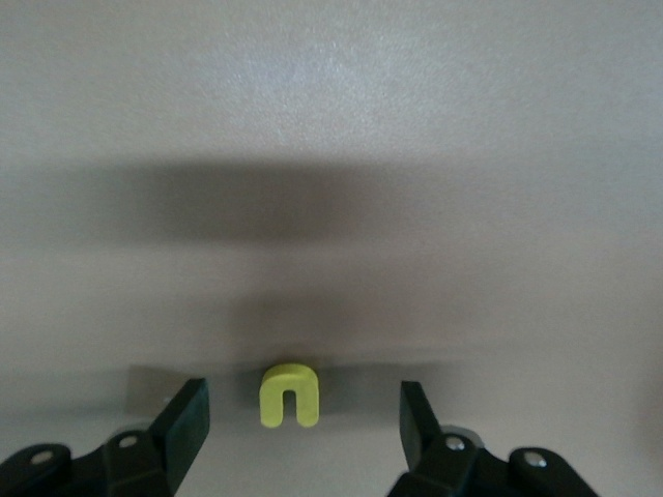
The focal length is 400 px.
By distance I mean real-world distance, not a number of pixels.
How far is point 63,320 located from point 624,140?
223 mm

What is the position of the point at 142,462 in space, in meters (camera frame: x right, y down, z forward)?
(-0.049, 0.054, 0.101)

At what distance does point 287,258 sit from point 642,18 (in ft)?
0.493

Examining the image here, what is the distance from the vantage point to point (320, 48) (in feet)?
0.443

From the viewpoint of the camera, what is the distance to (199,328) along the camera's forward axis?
157 mm

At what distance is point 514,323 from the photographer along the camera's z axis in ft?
0.536

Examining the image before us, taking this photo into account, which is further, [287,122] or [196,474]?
[196,474]

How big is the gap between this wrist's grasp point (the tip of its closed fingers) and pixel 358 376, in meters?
0.022

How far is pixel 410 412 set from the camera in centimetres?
13.1

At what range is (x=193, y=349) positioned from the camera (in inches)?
6.25

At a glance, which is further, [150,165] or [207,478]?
[207,478]

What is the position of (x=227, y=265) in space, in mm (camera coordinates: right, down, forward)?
(-40, 6, 151)

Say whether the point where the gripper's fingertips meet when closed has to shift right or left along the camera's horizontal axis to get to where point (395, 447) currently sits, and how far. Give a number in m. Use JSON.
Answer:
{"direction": "right", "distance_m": 0.038}

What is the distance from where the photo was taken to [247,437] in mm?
170

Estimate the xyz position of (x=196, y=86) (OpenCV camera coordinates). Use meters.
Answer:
(-0.047, -0.056, 0.136)

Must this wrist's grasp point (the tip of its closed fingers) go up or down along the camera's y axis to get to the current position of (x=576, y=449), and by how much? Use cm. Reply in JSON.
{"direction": "down", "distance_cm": 3.1}

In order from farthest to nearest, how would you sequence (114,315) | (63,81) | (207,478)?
1. (207,478)
2. (114,315)
3. (63,81)

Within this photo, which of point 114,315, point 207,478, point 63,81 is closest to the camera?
point 63,81

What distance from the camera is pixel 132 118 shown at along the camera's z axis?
0.137 m

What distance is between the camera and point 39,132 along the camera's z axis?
13.7 cm

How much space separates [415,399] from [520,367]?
60mm

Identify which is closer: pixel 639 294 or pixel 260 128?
pixel 260 128

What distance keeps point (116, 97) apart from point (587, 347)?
0.206 m

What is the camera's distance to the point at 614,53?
0.460 ft

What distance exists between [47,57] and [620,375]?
0.252 metres

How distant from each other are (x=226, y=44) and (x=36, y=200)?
8.7 centimetres

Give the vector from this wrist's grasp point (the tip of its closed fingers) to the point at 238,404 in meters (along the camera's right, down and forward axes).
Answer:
(-0.029, 0.004, 0.002)
